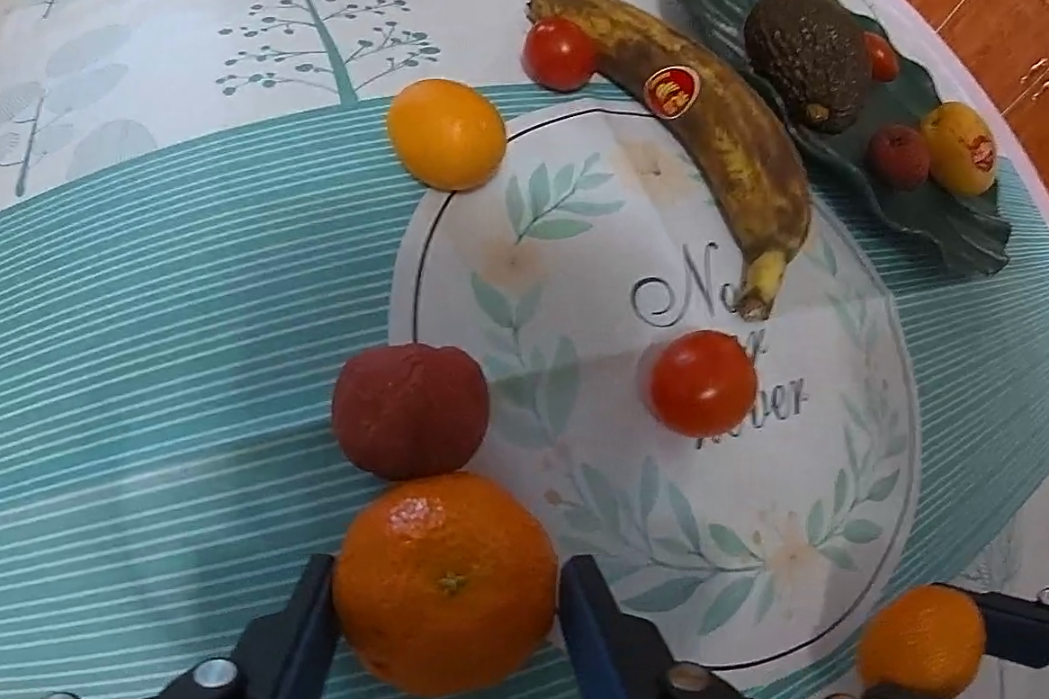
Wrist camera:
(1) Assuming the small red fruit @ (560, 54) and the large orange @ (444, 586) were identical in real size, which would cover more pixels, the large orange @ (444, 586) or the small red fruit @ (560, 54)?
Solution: The large orange.
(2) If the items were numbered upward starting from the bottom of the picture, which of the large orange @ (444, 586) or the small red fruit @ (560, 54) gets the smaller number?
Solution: The large orange.
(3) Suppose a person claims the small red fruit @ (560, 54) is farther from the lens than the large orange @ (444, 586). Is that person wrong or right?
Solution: Right.
